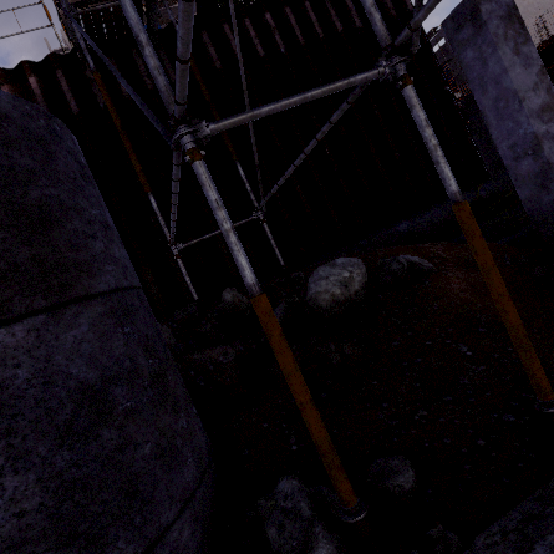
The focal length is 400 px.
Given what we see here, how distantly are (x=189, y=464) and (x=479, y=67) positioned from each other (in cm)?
618

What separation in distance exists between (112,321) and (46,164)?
1.18 metres

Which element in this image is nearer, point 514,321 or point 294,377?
point 294,377

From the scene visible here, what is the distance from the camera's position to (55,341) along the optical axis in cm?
222

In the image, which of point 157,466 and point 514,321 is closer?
point 157,466

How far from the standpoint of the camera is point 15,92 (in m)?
7.13

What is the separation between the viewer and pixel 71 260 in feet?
8.23

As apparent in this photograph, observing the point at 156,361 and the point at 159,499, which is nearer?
the point at 159,499

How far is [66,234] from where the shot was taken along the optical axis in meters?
2.55

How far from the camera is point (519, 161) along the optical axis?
18.9 ft

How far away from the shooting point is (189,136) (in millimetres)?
2216

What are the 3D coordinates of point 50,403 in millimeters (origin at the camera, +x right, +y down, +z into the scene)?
(-1230, 686, 2087)

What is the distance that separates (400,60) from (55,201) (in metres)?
2.44

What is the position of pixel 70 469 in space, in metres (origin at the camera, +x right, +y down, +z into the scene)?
(-1.11, 1.03, 2.06)

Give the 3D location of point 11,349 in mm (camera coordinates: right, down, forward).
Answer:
(-1408, 382, 2029)

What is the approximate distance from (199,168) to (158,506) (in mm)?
2038

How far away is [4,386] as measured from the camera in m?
1.95

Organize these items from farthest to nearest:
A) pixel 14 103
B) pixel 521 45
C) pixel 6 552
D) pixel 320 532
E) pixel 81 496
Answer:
pixel 521 45 > pixel 14 103 > pixel 320 532 > pixel 81 496 > pixel 6 552

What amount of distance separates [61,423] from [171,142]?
1715 millimetres

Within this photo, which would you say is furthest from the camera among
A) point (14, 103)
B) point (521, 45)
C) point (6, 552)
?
point (521, 45)

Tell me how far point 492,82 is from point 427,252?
102 inches

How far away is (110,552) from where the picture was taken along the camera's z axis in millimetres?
2087

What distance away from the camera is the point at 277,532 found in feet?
8.34
